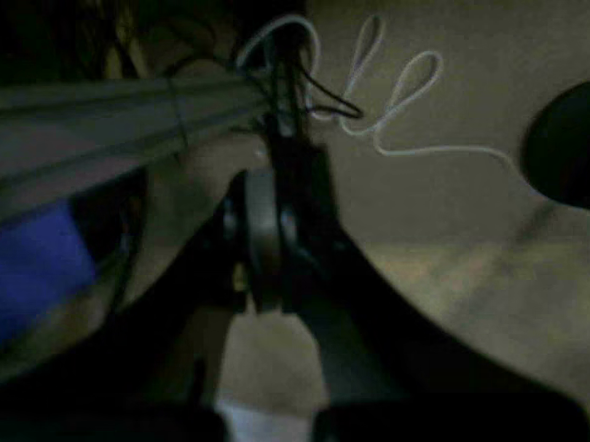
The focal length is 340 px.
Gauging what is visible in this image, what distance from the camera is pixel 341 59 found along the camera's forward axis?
26.7cm

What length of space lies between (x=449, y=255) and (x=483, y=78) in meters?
0.148

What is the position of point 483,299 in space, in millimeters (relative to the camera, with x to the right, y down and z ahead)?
(174, 73, 323)

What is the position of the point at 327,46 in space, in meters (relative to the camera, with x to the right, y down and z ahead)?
(0.025, -0.136, 0.264)

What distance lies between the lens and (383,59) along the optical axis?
10.36 inches

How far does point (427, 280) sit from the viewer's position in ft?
1.076

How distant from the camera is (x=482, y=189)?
29.0cm

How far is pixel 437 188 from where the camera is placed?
296 millimetres

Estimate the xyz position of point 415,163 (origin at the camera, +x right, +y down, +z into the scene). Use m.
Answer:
(0.101, -0.048, 0.291)

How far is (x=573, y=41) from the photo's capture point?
23.9 centimetres

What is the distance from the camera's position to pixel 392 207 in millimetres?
310

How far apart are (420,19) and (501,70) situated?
69mm

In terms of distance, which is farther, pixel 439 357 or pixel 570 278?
pixel 570 278

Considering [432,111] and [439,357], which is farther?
[432,111]

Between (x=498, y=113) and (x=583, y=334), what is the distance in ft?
0.721

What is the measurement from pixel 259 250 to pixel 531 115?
0.266 m

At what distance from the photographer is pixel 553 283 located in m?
0.308

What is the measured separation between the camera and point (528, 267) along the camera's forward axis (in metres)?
0.306

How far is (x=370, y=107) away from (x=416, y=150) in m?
0.053

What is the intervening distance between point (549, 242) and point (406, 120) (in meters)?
0.160
